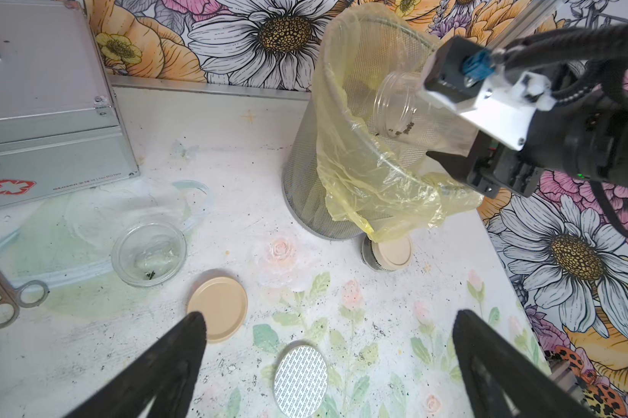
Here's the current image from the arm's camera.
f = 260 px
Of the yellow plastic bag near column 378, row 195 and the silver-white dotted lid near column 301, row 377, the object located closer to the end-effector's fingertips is the yellow plastic bag.
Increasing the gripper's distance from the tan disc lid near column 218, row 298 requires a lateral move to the right.
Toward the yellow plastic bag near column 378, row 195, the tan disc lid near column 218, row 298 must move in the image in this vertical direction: up.
